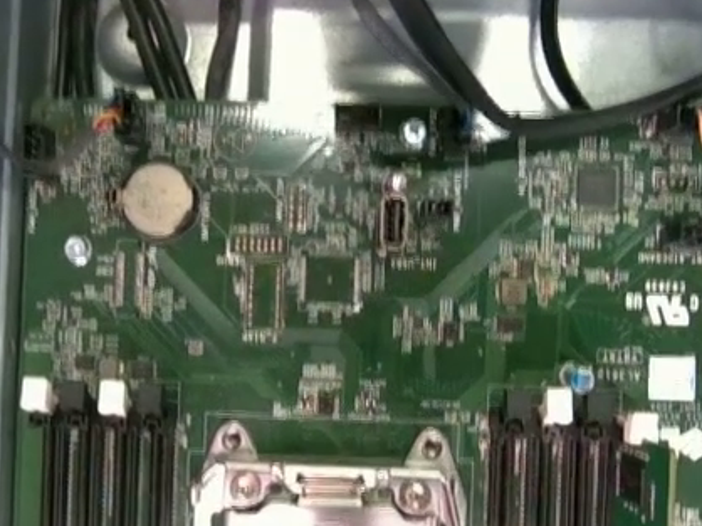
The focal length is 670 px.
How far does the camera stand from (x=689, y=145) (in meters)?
0.196

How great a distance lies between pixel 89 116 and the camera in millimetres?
191

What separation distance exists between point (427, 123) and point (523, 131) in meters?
0.028

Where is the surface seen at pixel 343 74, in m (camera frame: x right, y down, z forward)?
(-0.003, -0.057, 0.209)

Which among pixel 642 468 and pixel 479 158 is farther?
pixel 479 158

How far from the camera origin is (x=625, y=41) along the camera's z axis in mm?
212

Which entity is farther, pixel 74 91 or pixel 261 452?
pixel 74 91

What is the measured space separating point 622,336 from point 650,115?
6.3cm

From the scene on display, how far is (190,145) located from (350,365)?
0.077 m

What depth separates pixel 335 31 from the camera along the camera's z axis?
0.210m

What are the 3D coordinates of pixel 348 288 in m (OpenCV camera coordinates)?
(-0.001, 0.007, 0.188)

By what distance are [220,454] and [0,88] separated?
0.117 meters

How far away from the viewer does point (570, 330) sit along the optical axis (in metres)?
0.189

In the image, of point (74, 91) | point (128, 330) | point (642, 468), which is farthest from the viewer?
point (74, 91)

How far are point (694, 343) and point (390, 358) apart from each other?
0.279 feet

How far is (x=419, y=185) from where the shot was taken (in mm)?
192

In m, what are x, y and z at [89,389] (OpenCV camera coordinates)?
(-0.074, 0.036, 0.182)

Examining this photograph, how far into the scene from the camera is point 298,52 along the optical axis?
0.210 m

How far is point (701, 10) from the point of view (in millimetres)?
214

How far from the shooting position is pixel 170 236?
0.606 feet

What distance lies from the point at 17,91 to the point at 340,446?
5.29 inches

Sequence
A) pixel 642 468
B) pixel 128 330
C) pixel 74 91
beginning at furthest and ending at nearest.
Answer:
pixel 74 91, pixel 128 330, pixel 642 468
